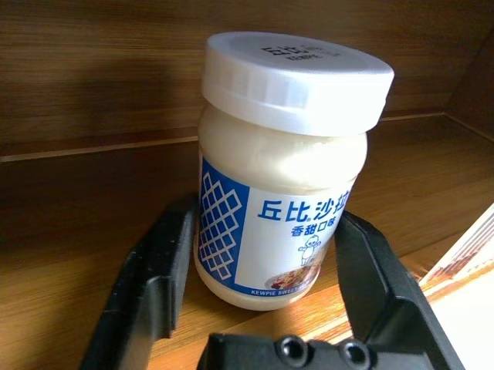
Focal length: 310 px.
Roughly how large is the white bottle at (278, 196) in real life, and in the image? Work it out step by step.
Physical size ≈ 9.7 cm
Endpoints: (261, 310), (303, 38)
Apparent size = √((303 − 261)² + (310 − 38)²) = 275 px
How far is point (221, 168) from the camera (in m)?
0.09
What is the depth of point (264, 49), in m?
0.08
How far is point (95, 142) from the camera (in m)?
0.21
